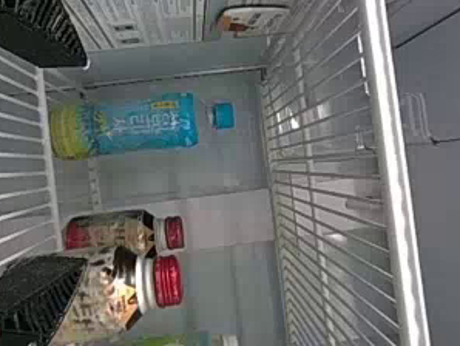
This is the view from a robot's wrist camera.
From where the picture was taken, the dark red cap at pixel (167,264) is about 252 mm away.
The span of the dark red cap at pixel (167,264) from edge to edge is 19 mm.
The physical length of the dark red cap at pixel (167,264) comes to roughly 35 mm.
The depth at the label at pixel (138,13) is 302 mm.
